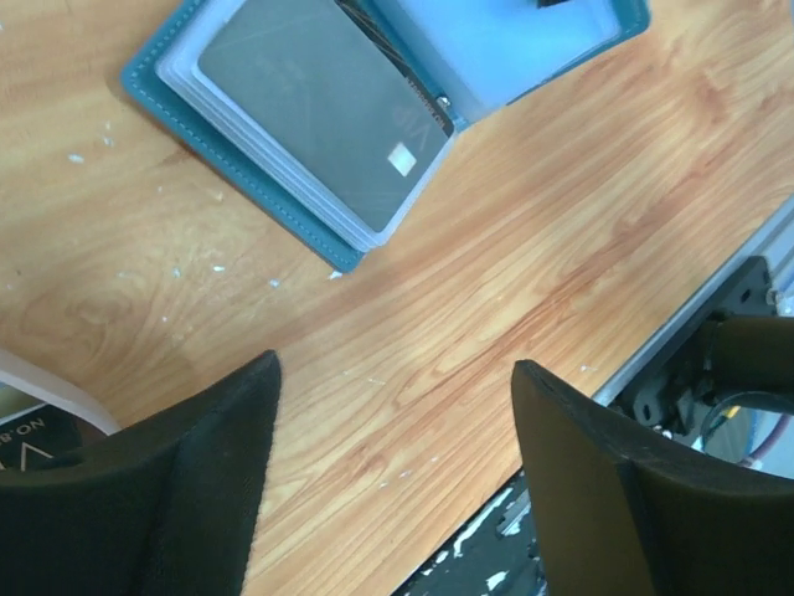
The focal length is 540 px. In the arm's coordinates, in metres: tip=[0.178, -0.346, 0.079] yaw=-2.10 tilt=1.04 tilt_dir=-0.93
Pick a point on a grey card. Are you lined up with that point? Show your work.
Grey card: at (305, 75)
Going straight down, the gripper lands at: (299, 355)
Gap right in the image ~ -0.013 m
Gap up in the image ~ 0.096 m
Image right, in the arm's axes = (cos(yaw), sin(yaw)) = (cos(-2.10), sin(-2.10)) = (-0.505, -0.863)
Image up, in the arm's axes = (-sin(yaw), cos(yaw)) = (0.863, -0.505)
Move = gap right * image right + gap up * image up = -0.013 * (-0.505, -0.863) + 0.096 * (0.863, -0.505) = (0.089, -0.037) m
Goal = tip + move = (0.178, -0.346) + (0.089, -0.037) = (0.267, -0.383) m
Distance to move = sqrt(0.089**2 + (-0.037)**2) = 0.096 m
Lined up (within 0.02 m)? 0.096 >= 0.02, so no
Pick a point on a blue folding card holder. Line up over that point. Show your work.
Blue folding card holder: at (156, 98)
Going straight down, the gripper lands at: (299, 355)
Gap right in the image ~ -0.057 m
Gap up in the image ~ 0.083 m
Image right, in the arm's axes = (cos(yaw), sin(yaw)) = (cos(-2.10), sin(-2.10)) = (-0.505, -0.863)
Image up, in the arm's axes = (-sin(yaw), cos(yaw)) = (0.863, -0.505)
Move = gap right * image right + gap up * image up = -0.057 * (-0.505, -0.863) + 0.083 * (0.863, -0.505) = (0.100, 0.007) m
Goal = tip + move = (0.178, -0.346) + (0.100, 0.007) = (0.278, -0.339) m
Distance to move = sqrt(0.100**2 + 0.007**2) = 0.100 m
Lined up already (within 0.02 m)? 0.100 >= 0.02, so no
